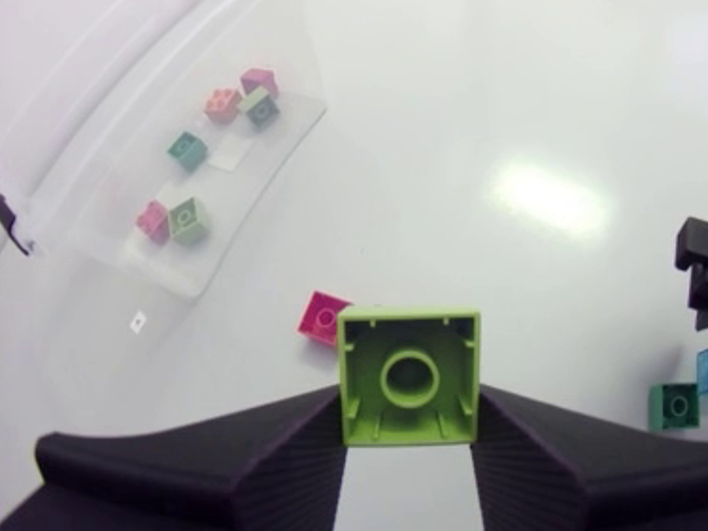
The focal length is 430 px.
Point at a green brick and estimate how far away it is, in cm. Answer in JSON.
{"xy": [408, 348], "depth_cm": 9.9}
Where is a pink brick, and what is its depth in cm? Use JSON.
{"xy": [151, 220], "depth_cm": 24.9}
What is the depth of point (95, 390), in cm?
32.0
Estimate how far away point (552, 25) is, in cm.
39.9
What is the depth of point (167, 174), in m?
0.242
